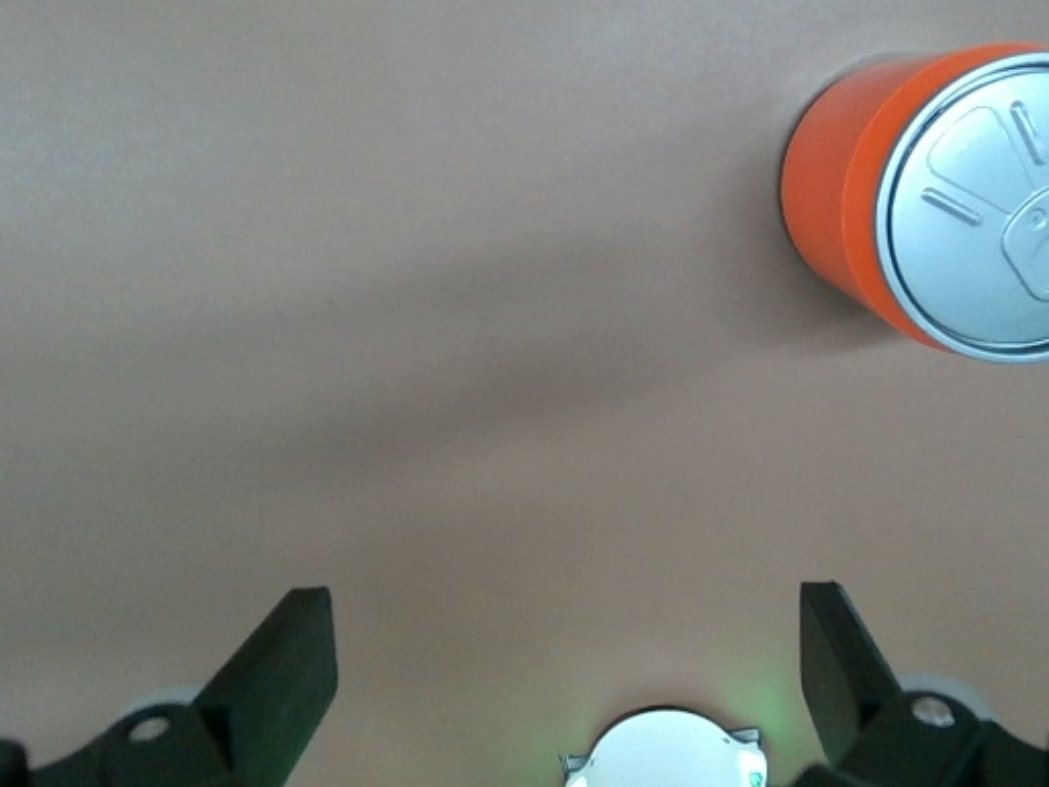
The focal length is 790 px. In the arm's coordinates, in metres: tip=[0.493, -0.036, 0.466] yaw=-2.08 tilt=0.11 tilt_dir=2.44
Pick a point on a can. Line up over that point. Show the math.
Can: pixel (990, 193)
Spot straight below the gripper: (612, 248)
Gap right in the image ≈ 0.202 m
Gap up in the image ≈ 0.058 m
Image right, in the arm's axes = (cos(yaw), sin(yaw)) = (cos(-2.08), sin(-2.08)) = (-0.487, -0.873)
Image up, in the arm's axes = (-sin(yaw), cos(yaw)) = (0.873, -0.487)
Move = gap right · image right + gap up · image up = 0.202 · (-0.487, -0.873) + 0.058 · (0.873, -0.487) = (-0.048, -0.205) m
Goal = tip + move = (0.493, -0.036) + (-0.048, -0.205) = (0.445, -0.241) m
Length of the move = √((-0.048)² + (-0.205)²) = 0.211 m
Already lined up (within 0.02 m)? 0.211 ≥ 0.02, so no
